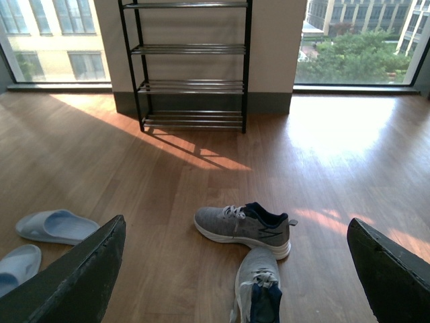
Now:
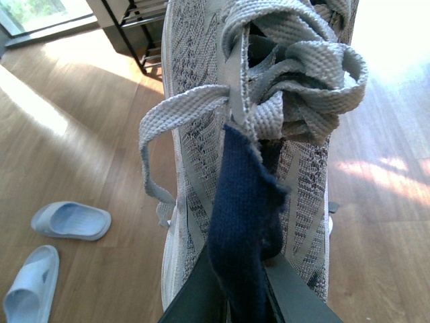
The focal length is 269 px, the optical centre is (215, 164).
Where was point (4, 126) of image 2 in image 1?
out of view
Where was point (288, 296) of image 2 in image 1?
on the gripper
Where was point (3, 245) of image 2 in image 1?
out of view
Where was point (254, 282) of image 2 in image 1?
on the gripper
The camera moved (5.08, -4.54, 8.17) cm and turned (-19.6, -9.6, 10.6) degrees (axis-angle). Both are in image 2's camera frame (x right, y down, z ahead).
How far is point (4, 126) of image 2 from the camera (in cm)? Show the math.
Match in image 1: out of view, so can't triangulate
Estimated depth ~ 100.3 cm
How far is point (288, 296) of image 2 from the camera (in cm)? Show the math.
Match in image 1: it moves with the camera, so can't triangulate
Estimated depth ~ 6.1 cm
